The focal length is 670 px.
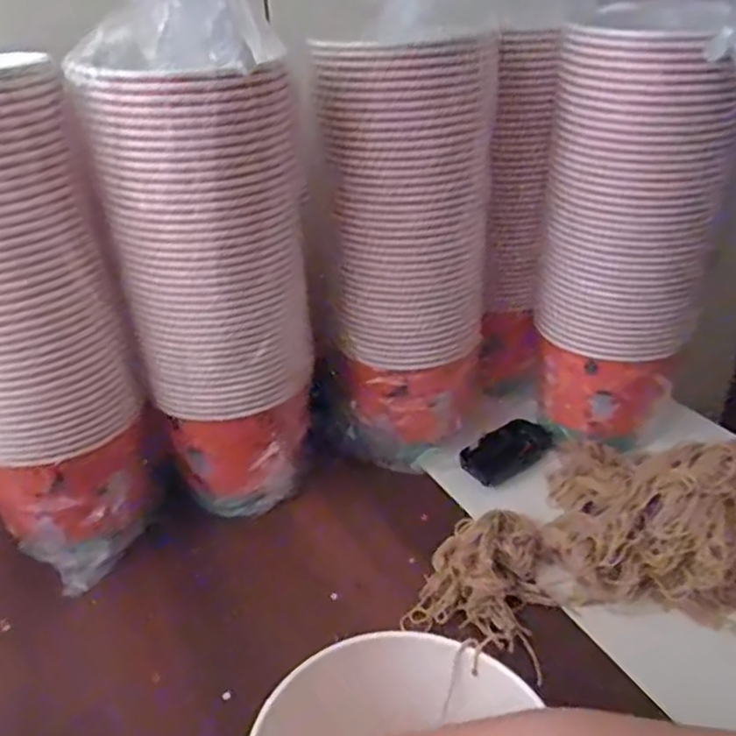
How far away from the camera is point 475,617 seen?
0.572m

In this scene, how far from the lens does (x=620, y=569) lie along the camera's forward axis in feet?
1.908

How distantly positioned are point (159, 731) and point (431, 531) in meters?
0.305

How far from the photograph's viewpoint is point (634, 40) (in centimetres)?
56.0

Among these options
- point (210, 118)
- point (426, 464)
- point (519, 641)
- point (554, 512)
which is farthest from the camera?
point (426, 464)

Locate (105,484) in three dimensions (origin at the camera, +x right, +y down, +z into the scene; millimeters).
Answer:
(-251, 112, 641)

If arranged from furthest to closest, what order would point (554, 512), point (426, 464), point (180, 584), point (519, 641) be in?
point (426, 464), point (554, 512), point (180, 584), point (519, 641)

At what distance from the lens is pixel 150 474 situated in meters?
0.661

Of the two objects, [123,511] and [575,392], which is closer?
[123,511]

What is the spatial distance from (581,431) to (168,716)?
502 mm

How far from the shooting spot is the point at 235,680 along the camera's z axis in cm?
54.3

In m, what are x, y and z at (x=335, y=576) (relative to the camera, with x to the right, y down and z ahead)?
(-0.031, 0.195, 0.624)

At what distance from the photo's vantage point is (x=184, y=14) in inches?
16.54

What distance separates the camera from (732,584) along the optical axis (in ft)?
1.911

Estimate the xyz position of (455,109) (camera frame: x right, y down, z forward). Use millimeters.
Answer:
(77, -227, 588)

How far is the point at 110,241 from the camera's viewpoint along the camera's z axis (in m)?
0.544

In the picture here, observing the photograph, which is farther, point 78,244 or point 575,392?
point 575,392

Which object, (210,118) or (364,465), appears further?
(364,465)

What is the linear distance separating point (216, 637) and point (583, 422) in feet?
1.451

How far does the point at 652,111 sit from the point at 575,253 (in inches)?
6.52

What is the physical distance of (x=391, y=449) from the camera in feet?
2.457

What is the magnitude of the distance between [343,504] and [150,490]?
7.61 inches

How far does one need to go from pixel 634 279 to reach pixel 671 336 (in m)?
0.078
